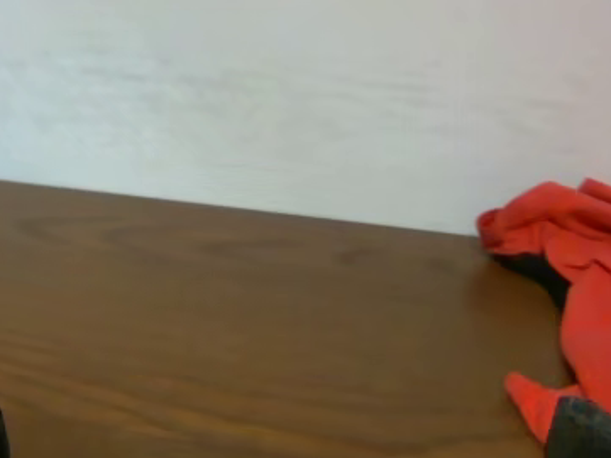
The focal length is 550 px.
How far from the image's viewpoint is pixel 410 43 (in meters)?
0.548

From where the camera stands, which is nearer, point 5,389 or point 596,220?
point 5,389

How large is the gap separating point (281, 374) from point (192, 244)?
0.685ft

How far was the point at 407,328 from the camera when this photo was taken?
0.453m

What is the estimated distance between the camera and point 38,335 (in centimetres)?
39.6

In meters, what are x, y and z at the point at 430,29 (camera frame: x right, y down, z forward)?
(0.120, -0.192, 0.541)

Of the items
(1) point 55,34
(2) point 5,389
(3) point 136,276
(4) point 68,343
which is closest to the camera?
(2) point 5,389

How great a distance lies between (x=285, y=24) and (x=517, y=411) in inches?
15.93

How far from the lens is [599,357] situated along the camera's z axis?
1.342ft

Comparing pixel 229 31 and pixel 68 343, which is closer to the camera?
pixel 68 343

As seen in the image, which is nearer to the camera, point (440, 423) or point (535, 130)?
point (440, 423)

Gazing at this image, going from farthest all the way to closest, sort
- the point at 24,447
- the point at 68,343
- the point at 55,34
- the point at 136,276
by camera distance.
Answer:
the point at 55,34
the point at 136,276
the point at 68,343
the point at 24,447

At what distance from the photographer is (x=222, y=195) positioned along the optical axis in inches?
25.04

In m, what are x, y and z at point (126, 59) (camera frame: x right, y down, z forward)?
(-0.191, -0.180, 0.577)

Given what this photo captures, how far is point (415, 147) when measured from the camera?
59.1cm

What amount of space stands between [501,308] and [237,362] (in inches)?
9.80

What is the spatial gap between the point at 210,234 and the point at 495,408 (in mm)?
325

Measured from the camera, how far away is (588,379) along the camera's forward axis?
0.391 m

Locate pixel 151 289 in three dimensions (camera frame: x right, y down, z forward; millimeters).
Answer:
(-133, 53, 466)

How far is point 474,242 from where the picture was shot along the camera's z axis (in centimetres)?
61.6

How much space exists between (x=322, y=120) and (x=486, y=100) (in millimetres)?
166

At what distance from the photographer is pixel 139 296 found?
456 millimetres

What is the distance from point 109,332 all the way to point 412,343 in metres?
0.235
